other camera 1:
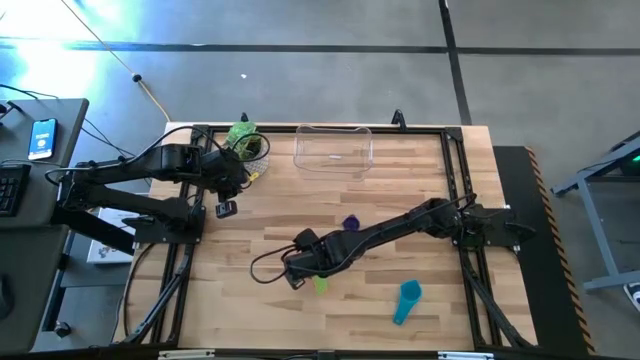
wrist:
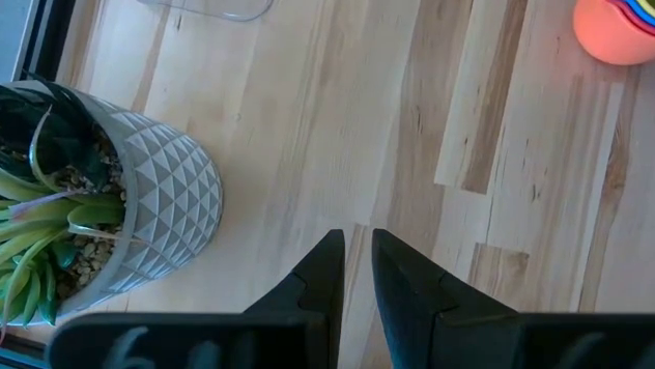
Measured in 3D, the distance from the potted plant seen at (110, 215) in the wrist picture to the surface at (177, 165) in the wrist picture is 57 mm.
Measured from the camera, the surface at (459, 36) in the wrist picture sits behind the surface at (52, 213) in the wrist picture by 141 mm.
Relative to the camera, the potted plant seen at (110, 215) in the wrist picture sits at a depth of 174 mm.
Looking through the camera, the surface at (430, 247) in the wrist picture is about 279 mm away.
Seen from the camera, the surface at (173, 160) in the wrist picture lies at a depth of 218 mm.
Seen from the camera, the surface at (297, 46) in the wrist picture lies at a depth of 300 mm.
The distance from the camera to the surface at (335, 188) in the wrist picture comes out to 290 mm.
